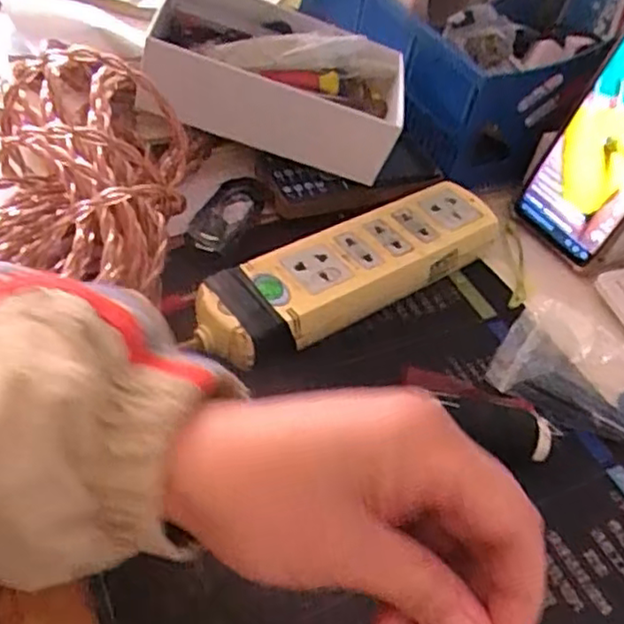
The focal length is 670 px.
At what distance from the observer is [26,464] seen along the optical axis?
19.1 cm

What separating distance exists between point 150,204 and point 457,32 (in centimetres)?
24.5

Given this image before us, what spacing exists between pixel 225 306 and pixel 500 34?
0.887 ft

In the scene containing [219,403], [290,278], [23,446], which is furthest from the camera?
[290,278]

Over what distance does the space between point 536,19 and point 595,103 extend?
139mm

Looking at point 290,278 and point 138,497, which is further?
point 290,278

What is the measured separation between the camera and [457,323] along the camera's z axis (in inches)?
16.91

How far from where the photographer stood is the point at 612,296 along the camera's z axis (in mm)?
443

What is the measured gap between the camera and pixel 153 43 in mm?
406

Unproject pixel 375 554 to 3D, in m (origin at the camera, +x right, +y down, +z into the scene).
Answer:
(0.019, 0.074, 0.204)

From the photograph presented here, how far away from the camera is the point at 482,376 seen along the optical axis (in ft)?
1.300

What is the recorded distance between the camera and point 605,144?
1.445ft

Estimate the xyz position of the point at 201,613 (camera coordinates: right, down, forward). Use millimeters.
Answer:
(-48, 130, 288)

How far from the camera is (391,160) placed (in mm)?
471

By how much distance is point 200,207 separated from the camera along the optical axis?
1.497ft

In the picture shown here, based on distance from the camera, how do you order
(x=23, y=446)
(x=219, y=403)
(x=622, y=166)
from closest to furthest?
(x=23, y=446), (x=219, y=403), (x=622, y=166)

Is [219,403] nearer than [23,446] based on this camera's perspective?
No

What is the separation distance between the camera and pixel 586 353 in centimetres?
38.4

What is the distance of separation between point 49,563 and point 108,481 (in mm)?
37

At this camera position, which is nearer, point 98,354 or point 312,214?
point 98,354

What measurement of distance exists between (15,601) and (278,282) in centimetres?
20.1

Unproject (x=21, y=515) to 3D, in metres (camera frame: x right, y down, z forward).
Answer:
(-0.083, 0.058, 0.192)

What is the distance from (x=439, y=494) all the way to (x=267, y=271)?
0.709ft
